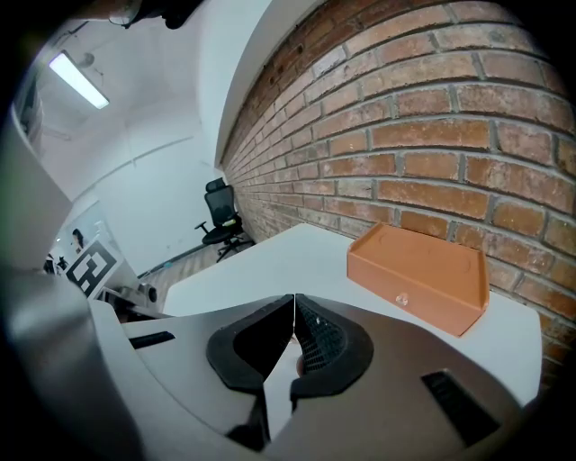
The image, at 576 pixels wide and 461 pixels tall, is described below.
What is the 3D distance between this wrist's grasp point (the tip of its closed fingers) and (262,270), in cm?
27.0

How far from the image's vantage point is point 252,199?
1.18 meters

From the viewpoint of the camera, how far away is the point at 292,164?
0.50 metres

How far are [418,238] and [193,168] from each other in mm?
2932

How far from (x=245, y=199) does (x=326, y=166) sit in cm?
124.8

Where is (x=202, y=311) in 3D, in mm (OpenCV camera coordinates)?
(-213, 196, 257)

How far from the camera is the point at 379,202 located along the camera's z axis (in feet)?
0.92

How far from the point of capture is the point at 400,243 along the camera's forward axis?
0.719 feet

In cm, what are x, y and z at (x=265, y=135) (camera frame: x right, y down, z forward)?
(-13.4, -45.1, 58.2)

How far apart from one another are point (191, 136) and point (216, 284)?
2862mm

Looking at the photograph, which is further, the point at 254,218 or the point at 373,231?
the point at 254,218

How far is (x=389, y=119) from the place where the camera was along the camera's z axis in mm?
185

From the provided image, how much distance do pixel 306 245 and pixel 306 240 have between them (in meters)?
0.03

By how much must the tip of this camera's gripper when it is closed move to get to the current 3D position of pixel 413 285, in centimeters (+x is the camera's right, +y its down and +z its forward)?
(17.7, 2.8, 3.9)

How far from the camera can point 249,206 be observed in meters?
1.38

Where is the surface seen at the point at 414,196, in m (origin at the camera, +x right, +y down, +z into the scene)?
(0.237, -0.061, 0.209)

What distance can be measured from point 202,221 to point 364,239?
274.9 centimetres

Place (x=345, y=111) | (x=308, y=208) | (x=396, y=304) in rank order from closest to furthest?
(x=396, y=304)
(x=345, y=111)
(x=308, y=208)

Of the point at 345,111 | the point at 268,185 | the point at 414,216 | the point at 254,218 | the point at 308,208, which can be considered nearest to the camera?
the point at 414,216

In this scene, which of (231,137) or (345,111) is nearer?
(345,111)

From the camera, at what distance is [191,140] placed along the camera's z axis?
1872 millimetres

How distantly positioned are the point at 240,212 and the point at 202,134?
170.7 centimetres

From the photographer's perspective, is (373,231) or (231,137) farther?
(231,137)

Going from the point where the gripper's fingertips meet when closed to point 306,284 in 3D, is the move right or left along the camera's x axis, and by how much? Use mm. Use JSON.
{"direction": "right", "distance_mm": 37}

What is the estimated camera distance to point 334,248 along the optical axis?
37.6cm

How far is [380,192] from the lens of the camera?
27.0cm

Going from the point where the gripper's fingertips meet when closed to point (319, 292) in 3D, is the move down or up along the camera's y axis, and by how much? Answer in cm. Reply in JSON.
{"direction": "down", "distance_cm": 7.5}
